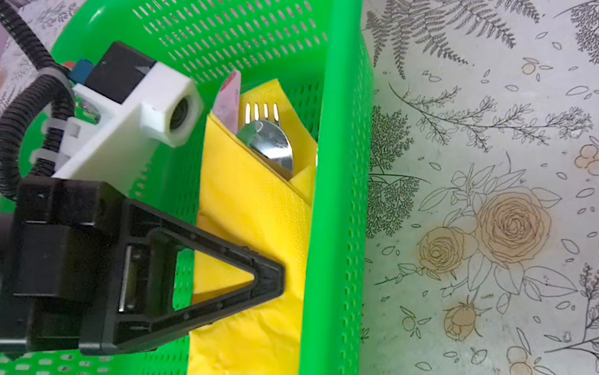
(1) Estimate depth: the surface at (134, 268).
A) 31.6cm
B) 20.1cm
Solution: B)
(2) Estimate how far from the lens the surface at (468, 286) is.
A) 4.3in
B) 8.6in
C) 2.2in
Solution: B)
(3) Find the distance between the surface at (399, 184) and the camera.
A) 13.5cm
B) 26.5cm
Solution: B)
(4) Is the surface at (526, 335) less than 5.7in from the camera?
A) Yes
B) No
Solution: B)
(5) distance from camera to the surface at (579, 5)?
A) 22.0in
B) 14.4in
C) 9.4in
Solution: C)
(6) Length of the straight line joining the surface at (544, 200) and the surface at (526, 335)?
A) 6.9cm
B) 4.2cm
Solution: A)
